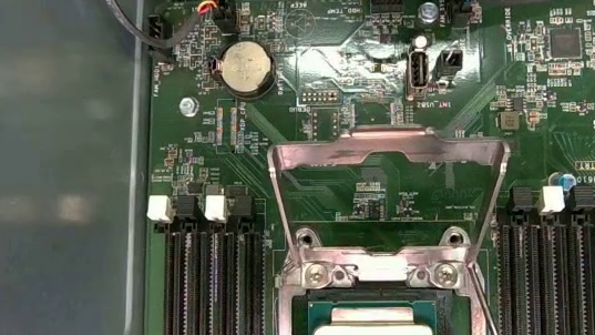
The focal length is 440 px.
Query: Where would you grab the chip located at (566, 46), its left or right side, to pull it in toward the middle of the image?
Result: Left
Query: To keep the chip located at (566, 46) in view, which half of the photo should you cover, the left or right?
Result: Left
